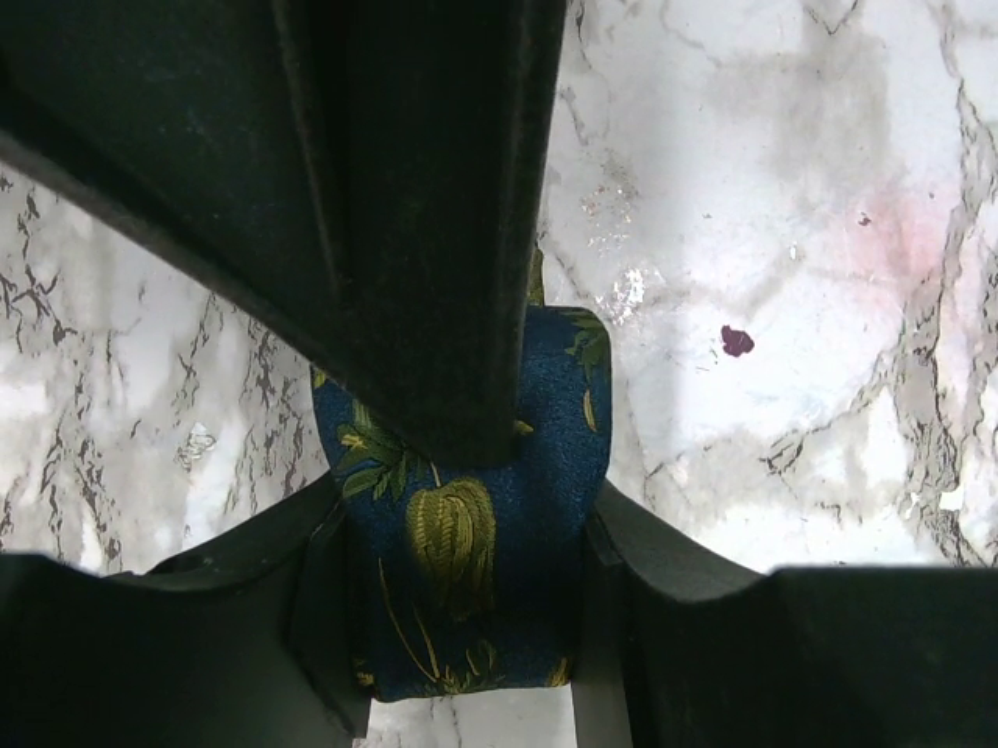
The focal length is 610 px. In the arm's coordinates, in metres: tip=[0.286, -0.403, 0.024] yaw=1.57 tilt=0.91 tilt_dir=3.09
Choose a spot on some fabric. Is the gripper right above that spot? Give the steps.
Fabric: pixel (465, 557)
Spot straight below the gripper: (477, 458)
Gap right in the image ≈ -0.003 m
Gap up in the image ≈ -0.012 m
Image right, in the arm's axes = (cos(yaw), sin(yaw)) = (cos(1.57), sin(1.57)) = (0.001, 1.000)
Image up, in the arm's axes = (-sin(yaw), cos(yaw)) = (-1.000, 0.001)
Move = gap right * image right + gap up * image up = -0.003 * (0.001, 1.000) + (-0.012) * (-1.000, 0.001) = (0.012, -0.003) m
Goal = tip + move = (0.286, -0.403) + (0.012, -0.003) = (0.298, -0.406) m
Length of the move = sqrt(0.012^2 + (-0.003)^2) = 0.012 m
Lined up (within 0.02 m)? 0.012 < 0.02, so yes
